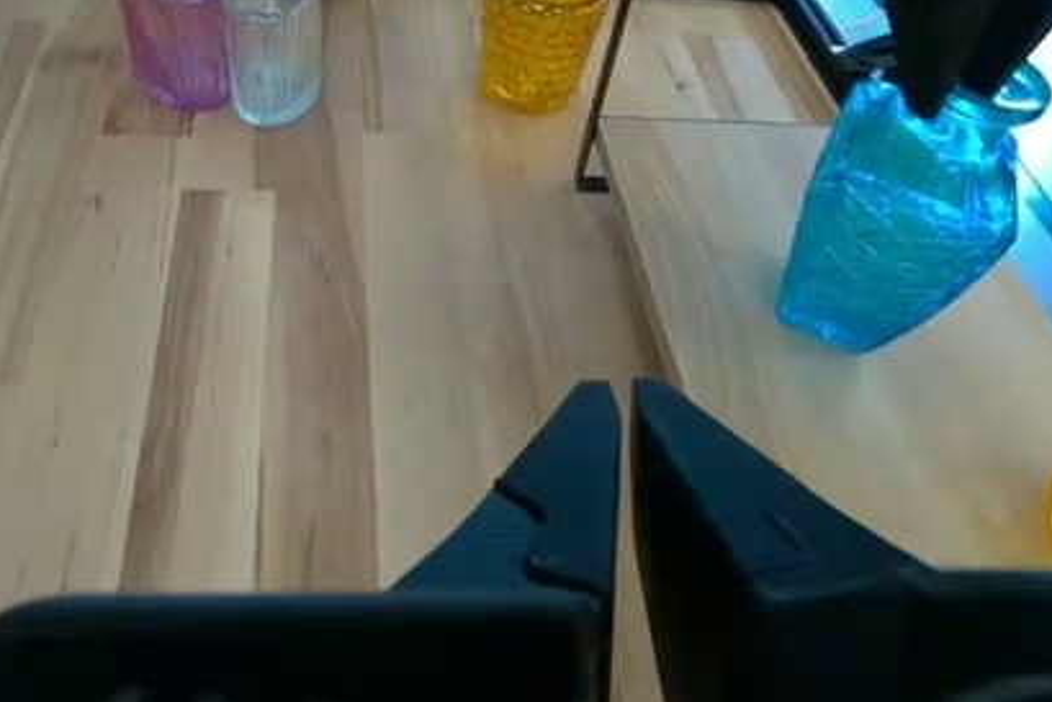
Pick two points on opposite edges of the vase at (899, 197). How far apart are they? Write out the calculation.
Real size ≈ 7.3 cm
Opposite edges: (810, 172), (1018, 231)
Size in the image = sqrt((1018 - 810)^2 + (231 - 172)^2) = 216 px
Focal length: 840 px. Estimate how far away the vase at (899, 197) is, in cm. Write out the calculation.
Distance from the camera = focal length * real size / size in the image = 840 * 7.3 / 216 = 28.4 cm
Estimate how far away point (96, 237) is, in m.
0.384
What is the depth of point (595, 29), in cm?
47.6
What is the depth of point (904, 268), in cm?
30.5
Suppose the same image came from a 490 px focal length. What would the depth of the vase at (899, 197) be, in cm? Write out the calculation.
Distance from the camera = focal length * real size / size in the image = 490 * 7.3 / 216 = 16.6 cm
